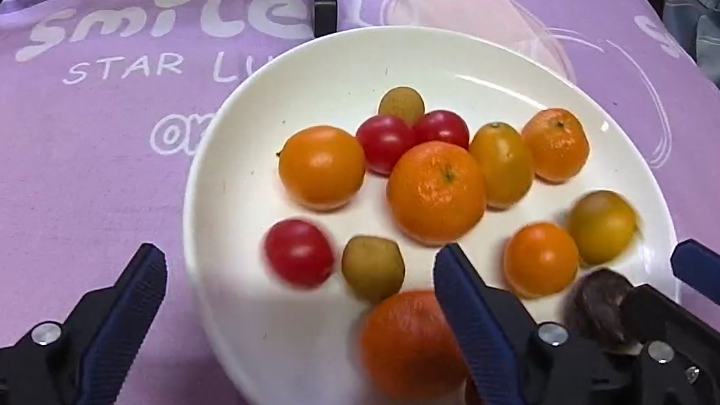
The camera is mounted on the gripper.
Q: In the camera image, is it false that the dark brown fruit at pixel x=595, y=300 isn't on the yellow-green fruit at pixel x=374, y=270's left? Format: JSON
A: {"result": "no"}
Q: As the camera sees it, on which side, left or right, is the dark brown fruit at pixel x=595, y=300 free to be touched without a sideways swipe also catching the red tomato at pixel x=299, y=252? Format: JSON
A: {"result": "right"}
